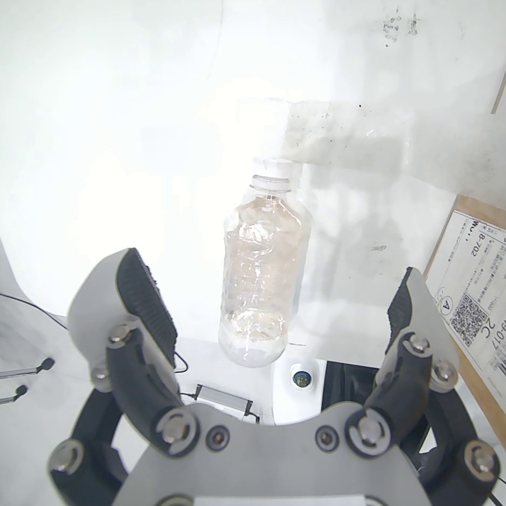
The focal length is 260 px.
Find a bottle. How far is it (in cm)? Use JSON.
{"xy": [264, 231], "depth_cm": 18.8}
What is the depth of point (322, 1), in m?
0.167
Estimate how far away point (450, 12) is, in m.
0.160
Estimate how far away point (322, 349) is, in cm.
29.5
